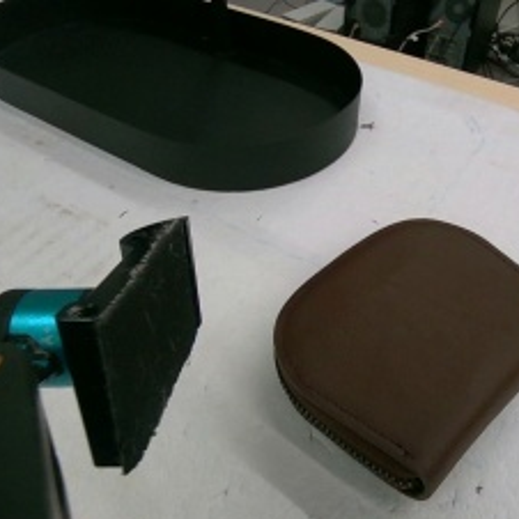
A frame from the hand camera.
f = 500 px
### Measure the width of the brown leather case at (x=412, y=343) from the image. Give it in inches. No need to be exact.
3 in

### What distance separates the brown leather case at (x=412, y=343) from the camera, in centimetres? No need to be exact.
18 cm

